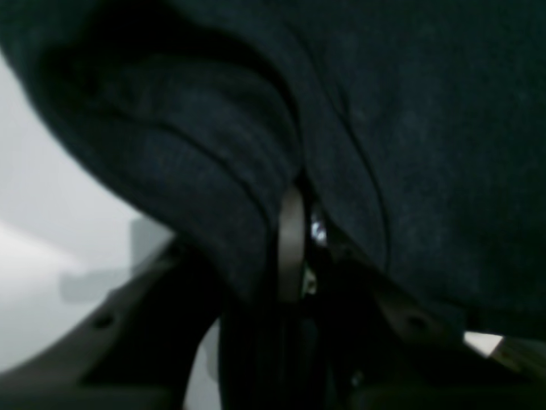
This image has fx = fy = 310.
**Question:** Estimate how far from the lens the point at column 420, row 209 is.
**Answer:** 13.2 centimetres

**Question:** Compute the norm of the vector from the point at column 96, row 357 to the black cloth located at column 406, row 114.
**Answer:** 12.8 centimetres

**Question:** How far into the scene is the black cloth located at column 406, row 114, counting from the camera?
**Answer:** 12.6 centimetres

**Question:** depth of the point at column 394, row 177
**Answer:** 12.7 centimetres

